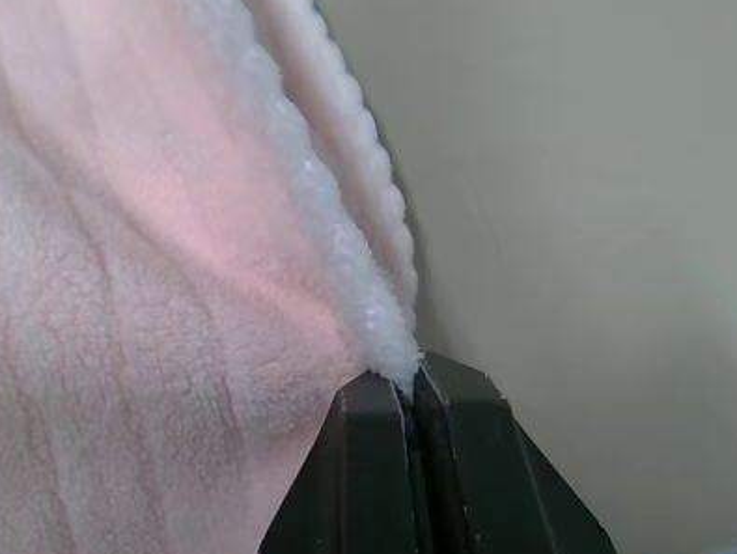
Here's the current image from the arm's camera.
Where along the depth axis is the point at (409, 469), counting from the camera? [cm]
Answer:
7 cm
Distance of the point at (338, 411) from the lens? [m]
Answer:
0.08 m
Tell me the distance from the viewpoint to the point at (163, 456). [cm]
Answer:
9 cm
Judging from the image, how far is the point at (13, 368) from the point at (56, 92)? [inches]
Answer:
2 in
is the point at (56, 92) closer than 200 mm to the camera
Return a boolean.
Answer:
true
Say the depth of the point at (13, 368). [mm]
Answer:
92 mm
